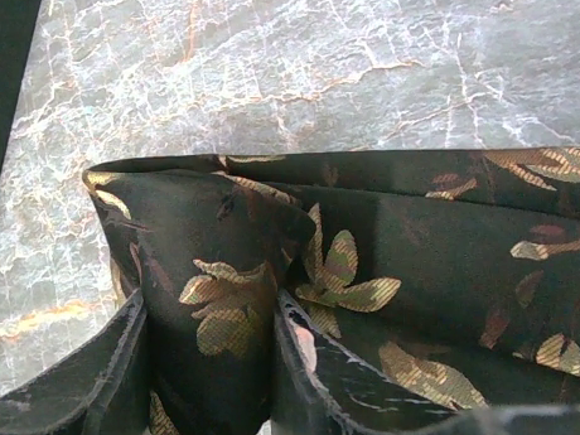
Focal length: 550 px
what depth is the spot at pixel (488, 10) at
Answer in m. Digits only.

0.143

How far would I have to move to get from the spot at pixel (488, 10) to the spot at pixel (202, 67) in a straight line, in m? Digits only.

0.091

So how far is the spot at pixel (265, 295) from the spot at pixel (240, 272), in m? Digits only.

0.008

